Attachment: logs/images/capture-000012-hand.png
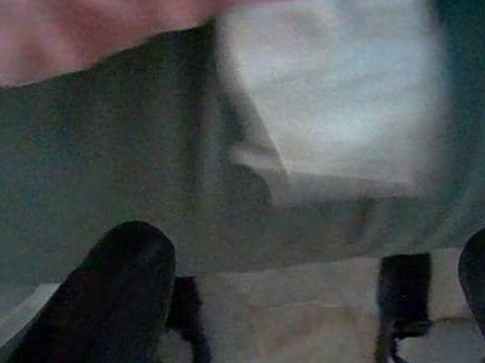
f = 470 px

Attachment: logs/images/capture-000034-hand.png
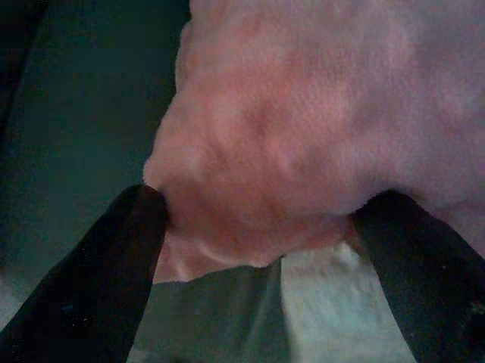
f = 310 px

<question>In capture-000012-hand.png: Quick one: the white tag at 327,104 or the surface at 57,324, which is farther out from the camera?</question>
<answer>the white tag at 327,104</answer>
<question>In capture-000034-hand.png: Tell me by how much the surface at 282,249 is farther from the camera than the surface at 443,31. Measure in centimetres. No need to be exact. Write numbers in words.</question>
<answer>three centimetres</answer>
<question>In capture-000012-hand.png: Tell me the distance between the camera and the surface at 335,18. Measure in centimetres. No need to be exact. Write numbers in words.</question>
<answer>thirteen centimetres</answer>
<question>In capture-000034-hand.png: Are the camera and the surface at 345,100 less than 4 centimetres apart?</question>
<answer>nope</answer>
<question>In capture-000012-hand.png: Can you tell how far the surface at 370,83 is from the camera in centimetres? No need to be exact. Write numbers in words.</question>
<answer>thirteen centimetres</answer>
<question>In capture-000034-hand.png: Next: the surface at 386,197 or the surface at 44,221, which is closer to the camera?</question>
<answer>the surface at 386,197</answer>
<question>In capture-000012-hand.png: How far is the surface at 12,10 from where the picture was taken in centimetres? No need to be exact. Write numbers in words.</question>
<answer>eleven centimetres</answer>
